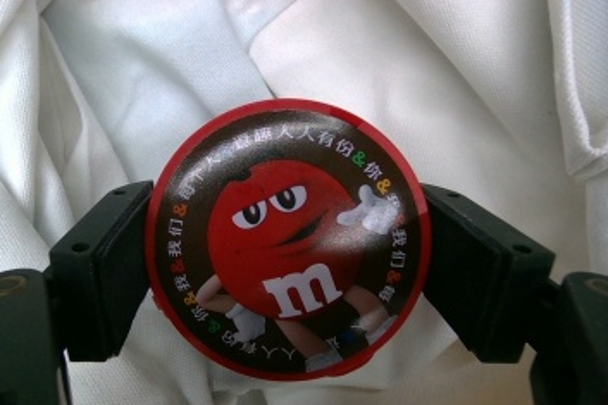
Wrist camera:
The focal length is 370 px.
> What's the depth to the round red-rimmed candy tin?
roughly 2.8 inches
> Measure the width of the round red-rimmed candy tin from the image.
roughly 2.2 inches
